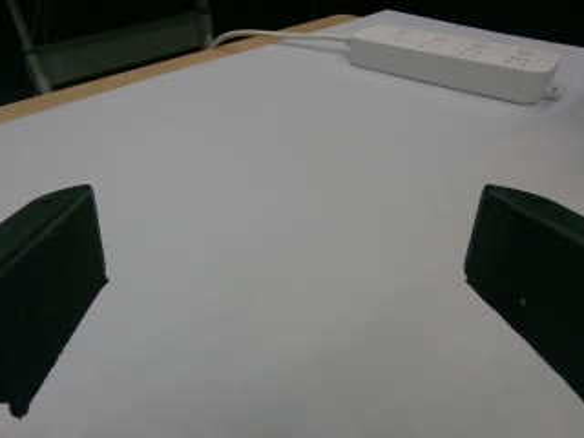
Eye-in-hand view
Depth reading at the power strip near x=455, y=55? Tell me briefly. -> It's roughly 41.3 cm from the lens.
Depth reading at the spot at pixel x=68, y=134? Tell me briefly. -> It's roughly 35.3 cm from the lens.
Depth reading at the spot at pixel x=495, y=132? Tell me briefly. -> It's roughly 35.8 cm from the lens.
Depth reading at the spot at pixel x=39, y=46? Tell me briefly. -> It's roughly 138.4 cm from the lens.
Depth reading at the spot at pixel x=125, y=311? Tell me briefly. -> It's roughly 20.4 cm from the lens.
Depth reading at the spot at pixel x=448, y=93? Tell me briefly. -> It's roughly 41.9 cm from the lens.
